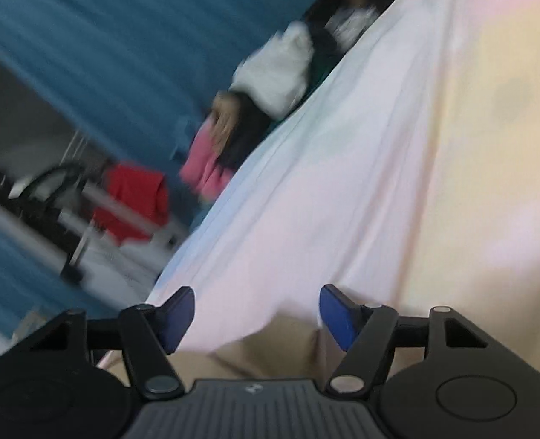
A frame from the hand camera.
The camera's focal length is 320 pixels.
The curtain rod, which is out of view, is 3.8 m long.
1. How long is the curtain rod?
The curtain rod is 3.8 m long.
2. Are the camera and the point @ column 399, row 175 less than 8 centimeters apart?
nope
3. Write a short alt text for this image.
A tilted wrist-camera view of a dark gripper over pale pink and yellow fabric, with a blurry row of colorful items behind it.
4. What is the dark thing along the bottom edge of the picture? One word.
Gripper
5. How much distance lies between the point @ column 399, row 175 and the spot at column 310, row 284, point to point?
7.9 centimeters
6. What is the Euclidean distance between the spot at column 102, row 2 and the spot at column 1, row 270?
148.6 centimeters
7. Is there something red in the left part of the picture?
Yes, there's a blurry red item on the left side.
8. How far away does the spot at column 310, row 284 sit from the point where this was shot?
17.4 centimeters
